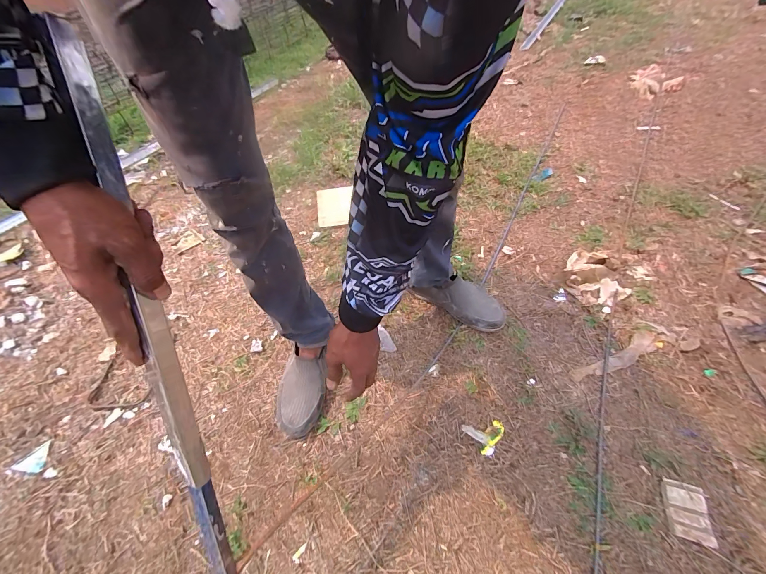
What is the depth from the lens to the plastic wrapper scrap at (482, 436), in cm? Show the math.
Edge pixels: (460, 429), (505, 429)
Actual size across the view ≈ 8.7 cm
Size in pixels = 505 − 460 = 45 px
Focal length ≈ 320 px
Depth = focal length × actual size / size in pixels = 320 × 8.7 / 45 = 61.9 cm
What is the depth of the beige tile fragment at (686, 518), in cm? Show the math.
Edge pixels: (663, 478), (717, 548)
Actual size across the view ≈ 14.5 cm
Size in pixels = √((717 − 663)² + (548 − 478)²) = 88 px
Depth = focal length × actual size / size in pixels = 320 × 14.5 / 88 = 52.7 cm
